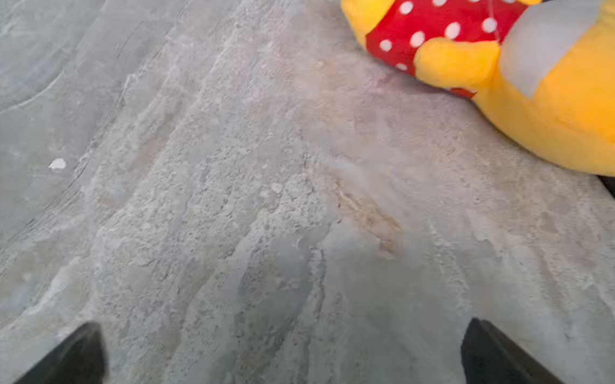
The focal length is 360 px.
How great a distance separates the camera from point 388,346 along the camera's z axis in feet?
0.570

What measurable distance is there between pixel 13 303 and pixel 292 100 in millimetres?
179

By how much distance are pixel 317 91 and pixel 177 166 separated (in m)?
0.108

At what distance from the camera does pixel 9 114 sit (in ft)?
0.649

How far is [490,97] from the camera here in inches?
8.52

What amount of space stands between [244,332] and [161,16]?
23.1 centimetres

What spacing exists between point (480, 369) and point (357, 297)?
0.086 m

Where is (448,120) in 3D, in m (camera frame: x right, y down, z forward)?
(0.095, -0.047, 0.253)

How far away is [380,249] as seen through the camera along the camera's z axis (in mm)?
197

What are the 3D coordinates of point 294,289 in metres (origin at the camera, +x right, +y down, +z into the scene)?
(-0.007, 0.041, 0.178)

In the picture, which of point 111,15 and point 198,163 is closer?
point 198,163

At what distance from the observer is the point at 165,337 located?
6.23 inches

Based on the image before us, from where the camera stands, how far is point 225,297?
17.1cm

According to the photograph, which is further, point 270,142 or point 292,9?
point 292,9

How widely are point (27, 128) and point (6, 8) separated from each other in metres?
0.130

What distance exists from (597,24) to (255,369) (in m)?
0.222

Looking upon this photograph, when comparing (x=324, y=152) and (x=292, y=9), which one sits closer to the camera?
(x=324, y=152)

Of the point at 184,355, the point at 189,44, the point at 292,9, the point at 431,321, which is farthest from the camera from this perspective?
the point at 292,9

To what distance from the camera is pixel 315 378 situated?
6.38 inches

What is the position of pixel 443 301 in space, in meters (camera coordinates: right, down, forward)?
(0.063, 0.047, 0.189)

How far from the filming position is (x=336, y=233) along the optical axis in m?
0.197

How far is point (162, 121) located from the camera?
0.704 feet

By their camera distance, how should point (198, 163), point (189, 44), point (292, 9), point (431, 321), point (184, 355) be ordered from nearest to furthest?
point (184, 355) < point (431, 321) < point (198, 163) < point (189, 44) < point (292, 9)
